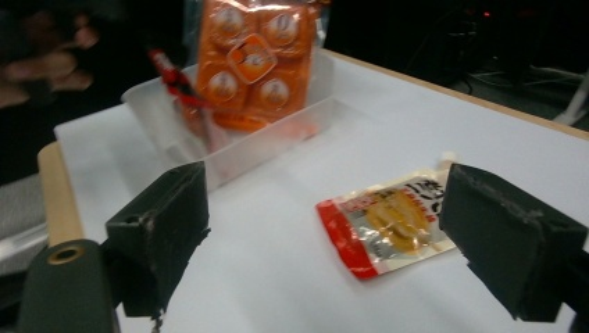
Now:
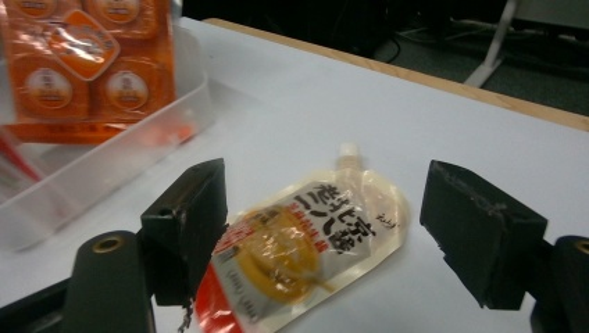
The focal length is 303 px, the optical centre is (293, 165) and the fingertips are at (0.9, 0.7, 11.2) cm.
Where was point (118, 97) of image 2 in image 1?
[267, 98]
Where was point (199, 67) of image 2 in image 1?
[331, 82]
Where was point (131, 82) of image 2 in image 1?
[278, 87]
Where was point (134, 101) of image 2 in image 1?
[277, 102]
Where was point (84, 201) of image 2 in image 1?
[240, 168]
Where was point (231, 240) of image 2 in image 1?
[358, 206]
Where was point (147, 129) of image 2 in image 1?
[288, 124]
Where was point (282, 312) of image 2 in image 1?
[401, 258]
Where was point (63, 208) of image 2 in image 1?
[228, 171]
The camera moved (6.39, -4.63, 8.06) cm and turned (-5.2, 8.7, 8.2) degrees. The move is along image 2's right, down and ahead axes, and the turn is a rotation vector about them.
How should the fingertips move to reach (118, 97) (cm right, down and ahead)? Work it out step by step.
Match in image 1: (267, 98)
Lens distortion: small
Corrected for the turn = (267, 98) rotated by (5.2, -8.7, -8.2) degrees = (207, 74)
Disparity in x = 207 - 118 = 89 px
Pixels from centre = 207 - 293 = -86 px
Depth = (focal length * move right - pixels from centre * move ahead) / disparity = (303 * 6.39 - (-86) * 8.06) / 89 = (1936.17 - (-693.16)) / 89 = 2629.33 / 89 = 29.5 cm
Right of the camera ~ -17.2 cm
Down from the camera ~ -6.7 cm
Offset = (right, down, depth) - fingertips = (-17.2, -6.7, 29.5) - (0.9, 0.7, 11.2) = (-18.1, -7.4, 18.3) cm
Between the fingers? no
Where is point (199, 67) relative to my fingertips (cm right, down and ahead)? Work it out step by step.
Match in image 1: (331, 82)
Lens distortion: small
Corrected for the turn = (331, 82) rotated by (5.2, -8.7, -8.2) degrees = (271, 51)
Disparity in x = 271 - 199 = 72 px
Pixels from centre = 271 - 293 = -22 px
Depth = (focal length * move right - pixels from centre * move ahead) / disparity = (303 * 6.39 - (-22) * 8.06) / 72 = (1936.17 - (-177.32)) / 72 = 2113.49 / 72 = 29.4 cm
Right of the camera = (x - centre x) * depth / focal length = (199 - 293) * 29.4 / 303 = -9.1 cm
Down from the camera = (y - centre y) * depth / focal length = (67 - 165) * 29.4 / 303 = -9.5 cm
Offset = (right, down, depth) - fingertips = (-9.1, -9.5, 29.4) - (0.9, 0.7, 11.2) = (-10.0, -10.2, 18.2) cm
Between the fingers? no
